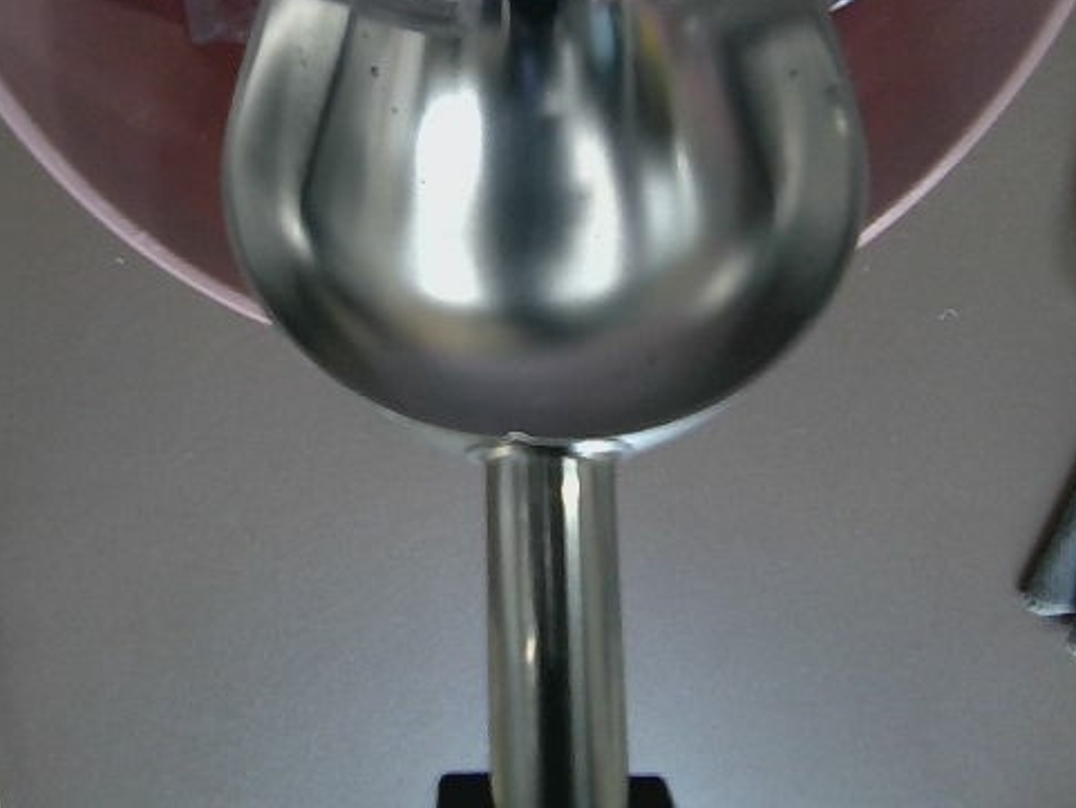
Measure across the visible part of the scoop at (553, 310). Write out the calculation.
True span ≈ 8.1 cm
Edges: (285, 332), (831, 289)
Span in pixels = sqrt((831 - 285)^2 + (332 - 289)^2) = 548 px
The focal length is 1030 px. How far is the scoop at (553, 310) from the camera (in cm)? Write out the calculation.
Distance = focal length * true span / span in pixels = 1030 * 8.1 / 548 = 15.2 cm
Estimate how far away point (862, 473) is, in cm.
34.0
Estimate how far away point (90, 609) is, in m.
0.317
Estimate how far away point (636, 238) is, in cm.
14.5
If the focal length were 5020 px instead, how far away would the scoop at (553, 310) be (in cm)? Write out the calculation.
Distance = focal length * true span / span in pixels = 5020 * 8.1 / 548 = 74.2 cm
